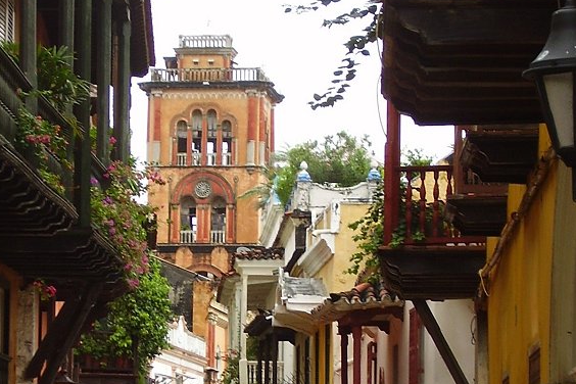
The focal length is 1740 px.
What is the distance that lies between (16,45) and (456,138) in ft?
13.1

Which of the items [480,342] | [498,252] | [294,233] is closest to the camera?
[498,252]

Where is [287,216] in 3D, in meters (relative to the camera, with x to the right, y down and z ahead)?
(-0.01, 0.60, 43.11)

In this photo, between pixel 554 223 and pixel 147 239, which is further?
pixel 147 239

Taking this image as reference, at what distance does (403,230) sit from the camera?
16247mm

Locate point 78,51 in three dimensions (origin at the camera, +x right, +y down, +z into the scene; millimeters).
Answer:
(-2144, -1435, 17683)

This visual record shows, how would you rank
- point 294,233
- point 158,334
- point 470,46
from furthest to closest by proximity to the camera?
point 294,233 > point 158,334 > point 470,46

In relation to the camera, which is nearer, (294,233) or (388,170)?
(388,170)

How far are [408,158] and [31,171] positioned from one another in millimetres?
16221

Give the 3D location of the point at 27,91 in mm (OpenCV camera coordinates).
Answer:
(-2058, -793, 13643)

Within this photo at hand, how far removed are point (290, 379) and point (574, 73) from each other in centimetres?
3573

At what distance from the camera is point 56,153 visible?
14197mm

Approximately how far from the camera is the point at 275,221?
168 ft

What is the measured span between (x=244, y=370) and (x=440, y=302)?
2262 centimetres

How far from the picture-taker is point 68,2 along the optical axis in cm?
1586

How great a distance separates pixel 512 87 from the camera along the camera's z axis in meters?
9.69

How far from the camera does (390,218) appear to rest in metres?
16.0

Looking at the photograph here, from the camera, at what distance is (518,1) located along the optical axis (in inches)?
344

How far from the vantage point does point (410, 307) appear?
25.4 meters

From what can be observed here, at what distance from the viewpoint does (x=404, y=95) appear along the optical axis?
392 inches

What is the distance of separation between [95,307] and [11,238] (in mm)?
3897

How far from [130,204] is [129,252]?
615mm

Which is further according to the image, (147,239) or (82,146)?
(147,239)
